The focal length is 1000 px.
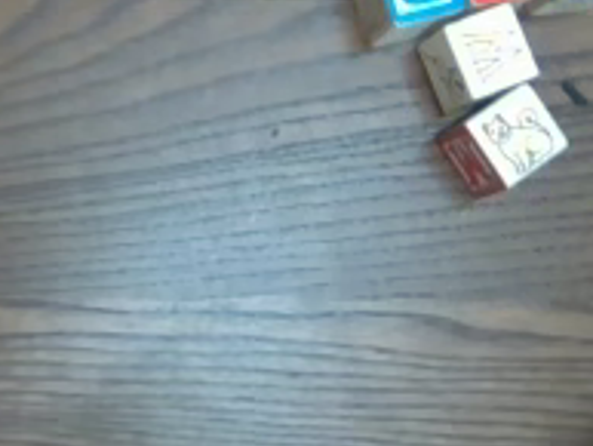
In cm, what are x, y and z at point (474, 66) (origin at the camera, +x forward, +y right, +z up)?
(39.3, 6.5, 5.8)

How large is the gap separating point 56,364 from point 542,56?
23.5cm

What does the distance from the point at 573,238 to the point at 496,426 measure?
0.273 ft

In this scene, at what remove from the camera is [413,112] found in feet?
1.369

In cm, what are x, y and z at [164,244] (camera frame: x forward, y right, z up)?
(38.7, -5.2, -0.9)

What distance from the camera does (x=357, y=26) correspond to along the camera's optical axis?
0.416 metres

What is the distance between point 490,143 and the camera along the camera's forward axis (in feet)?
1.277

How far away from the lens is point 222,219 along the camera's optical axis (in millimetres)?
393

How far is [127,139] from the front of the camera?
38.8 cm

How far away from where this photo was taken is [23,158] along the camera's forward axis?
0.377 meters

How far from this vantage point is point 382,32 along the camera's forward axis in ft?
1.307

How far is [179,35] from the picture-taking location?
39.8 cm

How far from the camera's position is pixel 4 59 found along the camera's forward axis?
380 millimetres

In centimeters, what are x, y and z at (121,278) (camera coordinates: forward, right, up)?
(38.1, -6.8, -2.2)
